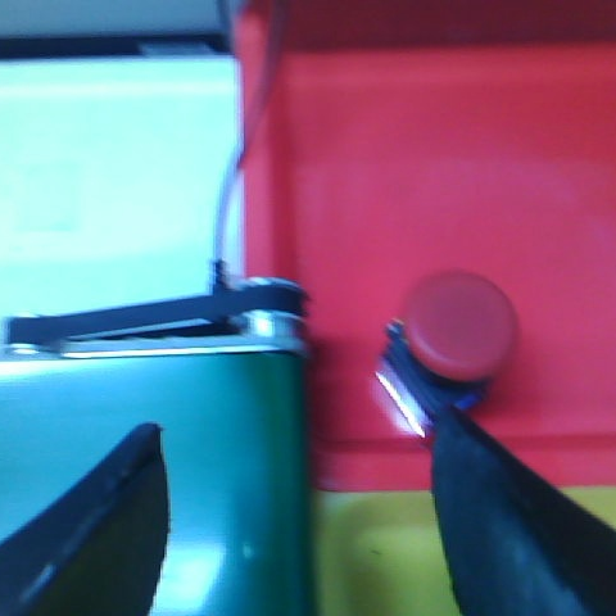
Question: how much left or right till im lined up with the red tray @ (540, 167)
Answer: 0.12 m right

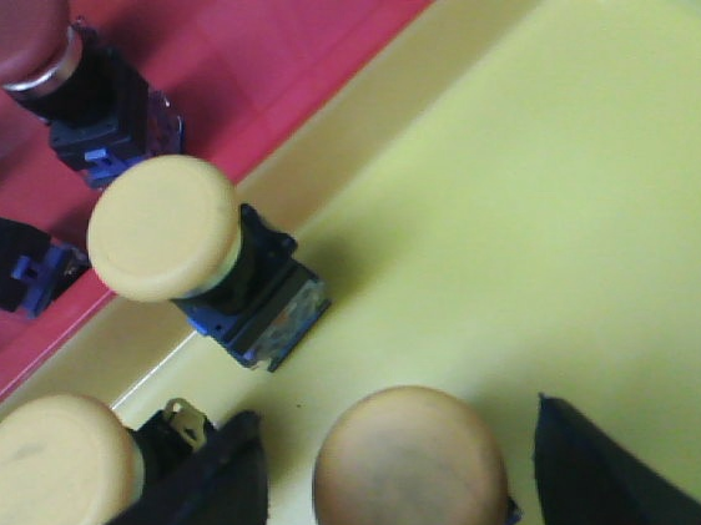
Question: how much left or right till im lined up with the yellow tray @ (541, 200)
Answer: 0.05 m right

